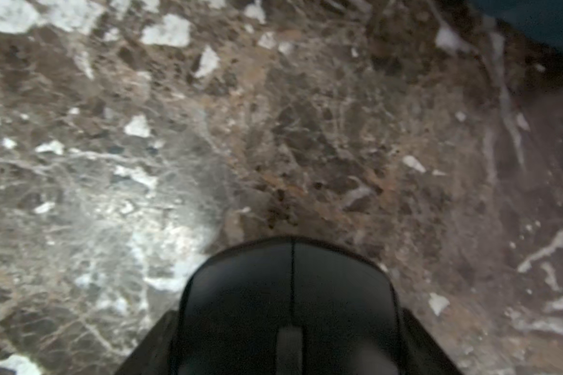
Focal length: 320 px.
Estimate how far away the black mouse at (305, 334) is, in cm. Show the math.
True size ~ 5.6 cm
Opposite edges: (176, 334), (401, 334)
Size in the image = 401 - 176 = 225 px
Distance from the camera = focal length * true size / size in the image = 320 * 5.6 / 225 = 8.0 cm
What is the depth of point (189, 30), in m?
0.10
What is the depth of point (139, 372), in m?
0.07
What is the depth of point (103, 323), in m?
0.11
